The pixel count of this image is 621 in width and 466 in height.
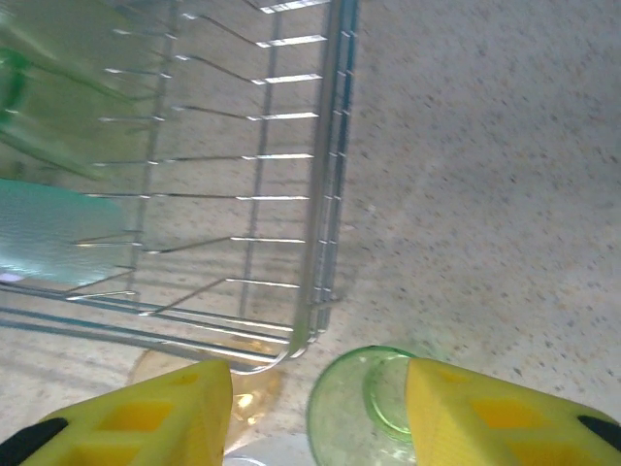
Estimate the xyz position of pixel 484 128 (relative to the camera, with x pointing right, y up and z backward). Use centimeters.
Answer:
(11.3, 7.1, -24.6)

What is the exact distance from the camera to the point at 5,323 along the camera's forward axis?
0.400 m

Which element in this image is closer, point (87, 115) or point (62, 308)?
point (87, 115)

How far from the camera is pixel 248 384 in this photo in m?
0.281

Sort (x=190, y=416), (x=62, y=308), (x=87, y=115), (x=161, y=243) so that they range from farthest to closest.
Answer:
(x=62, y=308) > (x=161, y=243) > (x=87, y=115) > (x=190, y=416)

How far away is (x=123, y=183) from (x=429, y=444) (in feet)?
1.205

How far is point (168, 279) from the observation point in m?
0.326

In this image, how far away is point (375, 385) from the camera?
246mm

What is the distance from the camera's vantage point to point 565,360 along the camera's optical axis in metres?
0.210

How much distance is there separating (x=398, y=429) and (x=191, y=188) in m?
0.247

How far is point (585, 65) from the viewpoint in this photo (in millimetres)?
230

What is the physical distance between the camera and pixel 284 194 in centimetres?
29.6

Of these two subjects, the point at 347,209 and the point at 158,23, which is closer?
the point at 347,209

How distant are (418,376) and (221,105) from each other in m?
0.309

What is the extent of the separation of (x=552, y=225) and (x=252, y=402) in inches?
9.14

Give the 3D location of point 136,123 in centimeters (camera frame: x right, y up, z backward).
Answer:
(-16.9, 10.9, -36.4)

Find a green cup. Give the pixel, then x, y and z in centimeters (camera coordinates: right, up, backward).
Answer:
(362, 413), at (3.2, -11.2, -24.1)

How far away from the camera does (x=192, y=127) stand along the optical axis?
1.124 feet
